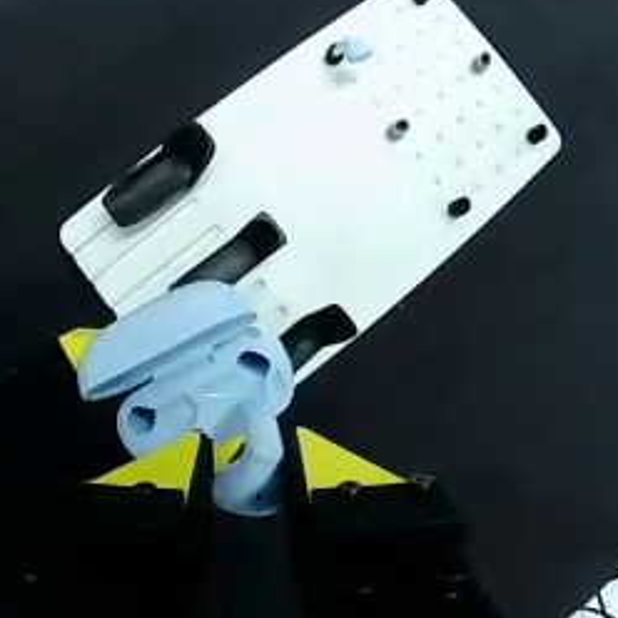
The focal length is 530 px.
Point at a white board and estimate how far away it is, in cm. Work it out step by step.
Position in the image: (310, 158)
Edge pixels: (238, 91), (399, 303)
Span in pixels = sqrt((399 - 238)^2 + (303 - 91)^2) = 266 px
Physical span ≈ 15.9 cm
Depth = focal length * physical span / span in pixels = 530 * 15.9 / 266 = 31.7 cm
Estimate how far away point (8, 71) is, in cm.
30.6
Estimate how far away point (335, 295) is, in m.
0.302
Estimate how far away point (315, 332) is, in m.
0.281
